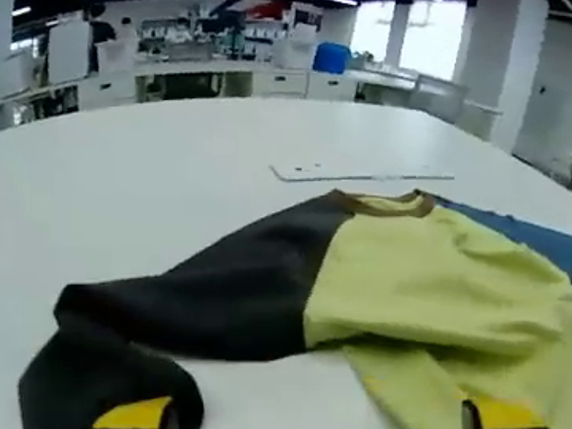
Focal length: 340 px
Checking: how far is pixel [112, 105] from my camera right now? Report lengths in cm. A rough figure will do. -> It's about 189 centimetres away.
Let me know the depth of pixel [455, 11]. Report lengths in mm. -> 4504 millimetres, roughly.
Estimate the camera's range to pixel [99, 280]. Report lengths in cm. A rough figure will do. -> Approximately 22 centimetres.
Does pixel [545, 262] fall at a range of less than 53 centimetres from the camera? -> Yes.
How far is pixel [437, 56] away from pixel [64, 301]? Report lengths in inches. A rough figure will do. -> Somewhere around 246 inches.
